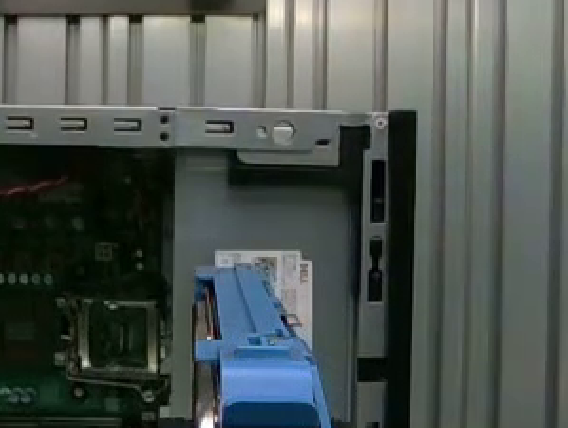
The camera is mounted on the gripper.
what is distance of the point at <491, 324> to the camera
514 mm
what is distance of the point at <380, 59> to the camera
491 mm
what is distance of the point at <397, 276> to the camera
326 mm
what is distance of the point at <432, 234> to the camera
505 mm
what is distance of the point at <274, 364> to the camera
147 mm
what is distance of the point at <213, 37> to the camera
475 mm
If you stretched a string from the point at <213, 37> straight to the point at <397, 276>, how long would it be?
224 mm
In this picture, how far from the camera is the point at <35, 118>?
297 mm
